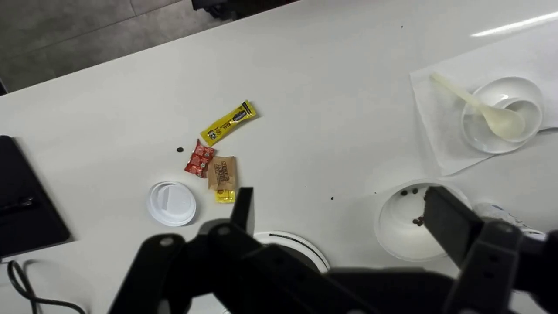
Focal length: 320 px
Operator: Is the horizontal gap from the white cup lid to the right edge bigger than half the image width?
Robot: Yes.
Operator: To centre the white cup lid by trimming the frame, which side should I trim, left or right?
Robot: Right.
